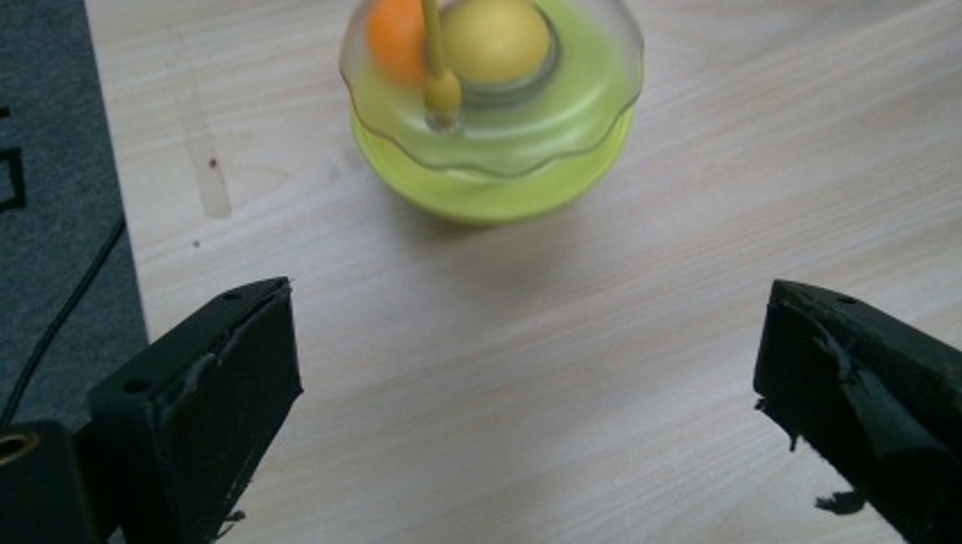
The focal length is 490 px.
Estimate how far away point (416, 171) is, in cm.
14.3
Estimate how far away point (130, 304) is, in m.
0.812
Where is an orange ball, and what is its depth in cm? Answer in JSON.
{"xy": [386, 37], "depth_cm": 12.9}
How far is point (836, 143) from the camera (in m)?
0.196
